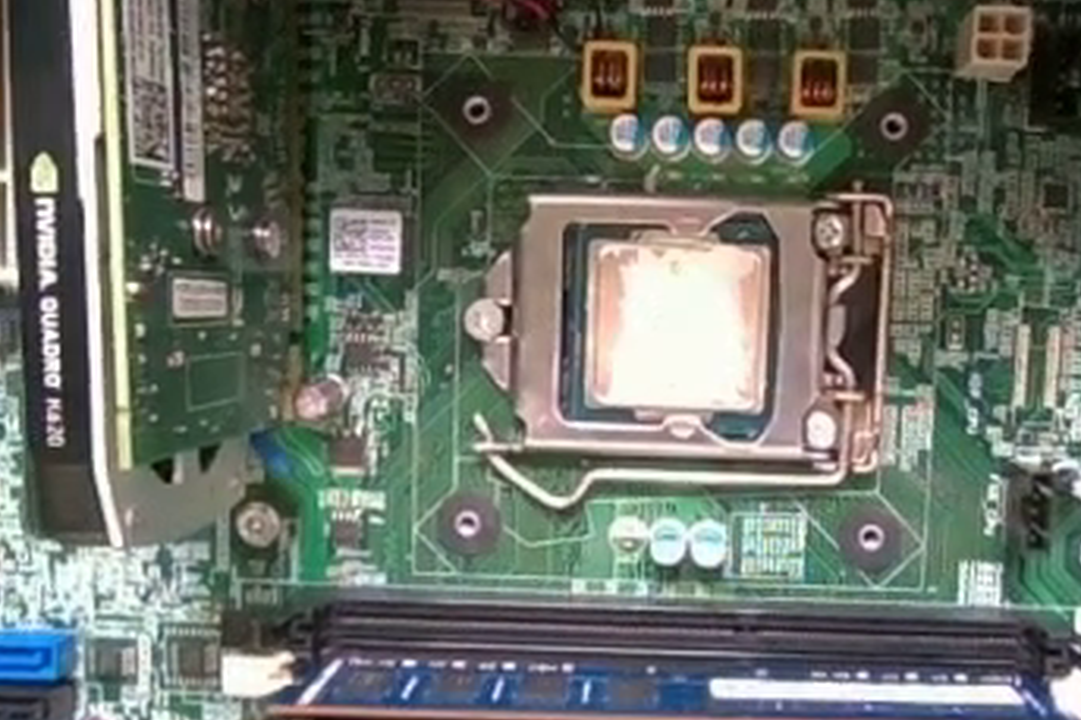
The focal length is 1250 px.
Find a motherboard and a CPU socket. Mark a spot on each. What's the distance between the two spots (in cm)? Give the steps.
Motherboard: pixel (491, 158), depth ~ 22.4 cm
CPU socket: pixel (674, 331), depth ~ 22.4 cm
Offset in the image plane ~ 4.5 cm
Depth offset = 22.4 - 22.4 = 0.0 cm
Straight-line distance = sqrt(offset in the image plane**2 + depth offset**2) = sqrt(4.5**2 + 0.0**2) = 4.5 cm
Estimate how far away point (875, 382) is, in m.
0.228
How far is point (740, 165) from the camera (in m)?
0.222
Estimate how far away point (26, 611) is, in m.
0.233
